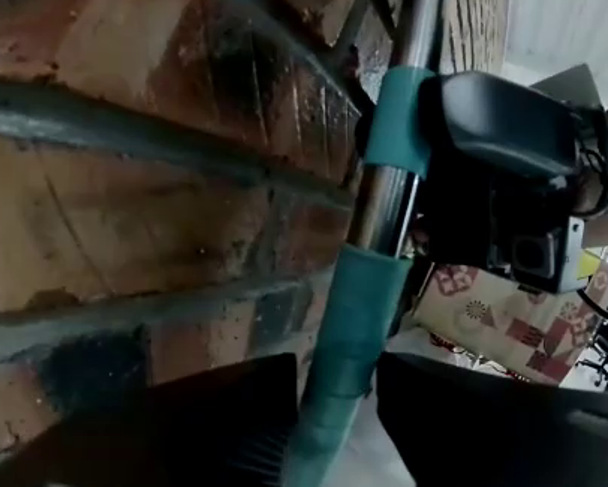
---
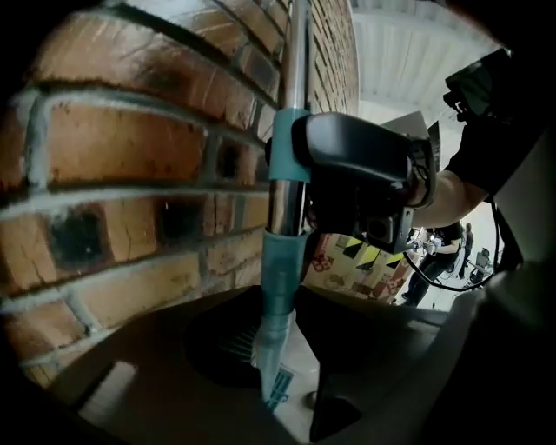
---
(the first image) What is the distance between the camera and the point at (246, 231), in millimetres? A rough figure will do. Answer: about 102 mm
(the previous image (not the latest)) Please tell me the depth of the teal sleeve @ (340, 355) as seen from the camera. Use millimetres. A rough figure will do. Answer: about 82 mm
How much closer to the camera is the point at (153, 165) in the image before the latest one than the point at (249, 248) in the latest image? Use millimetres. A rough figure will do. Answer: 142 mm
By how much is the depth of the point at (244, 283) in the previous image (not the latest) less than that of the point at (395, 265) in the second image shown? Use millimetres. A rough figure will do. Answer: 266 mm
